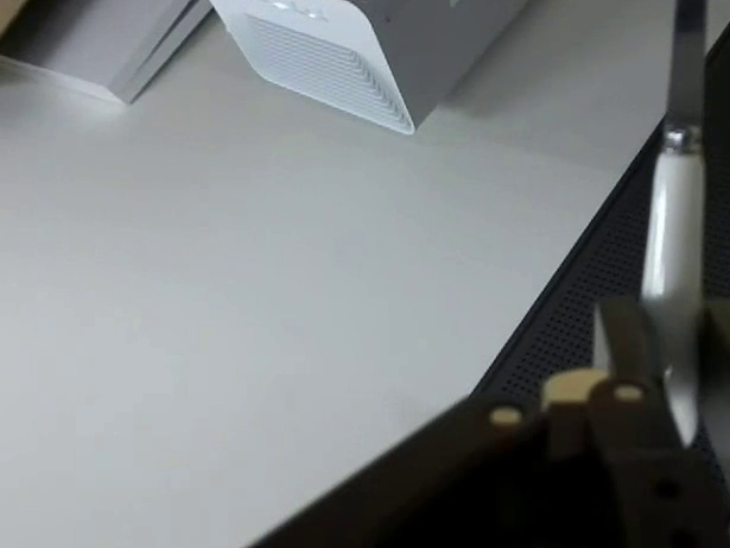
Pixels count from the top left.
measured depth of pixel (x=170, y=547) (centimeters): 108.4
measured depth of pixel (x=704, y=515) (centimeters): 8.9
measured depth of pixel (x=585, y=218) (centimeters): 105.6
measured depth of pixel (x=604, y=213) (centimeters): 102.6
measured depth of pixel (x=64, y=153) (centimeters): 169.9
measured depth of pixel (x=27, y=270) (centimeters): 154.2
